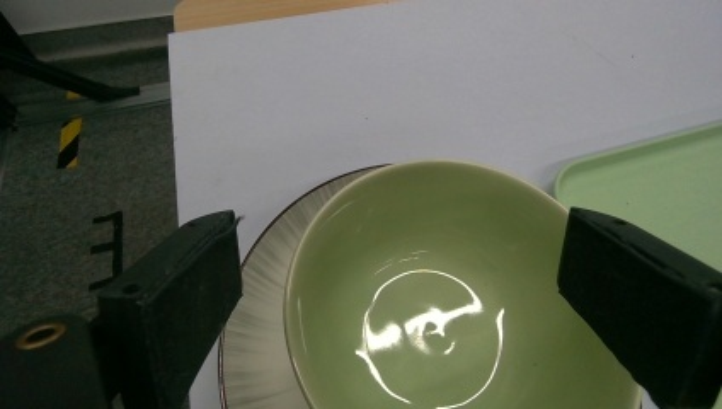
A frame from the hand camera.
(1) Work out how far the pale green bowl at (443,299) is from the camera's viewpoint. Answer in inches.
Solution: ~8 inches
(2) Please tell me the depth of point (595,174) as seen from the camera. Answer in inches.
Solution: ~10 inches
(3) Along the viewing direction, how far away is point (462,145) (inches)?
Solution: ~10 inches
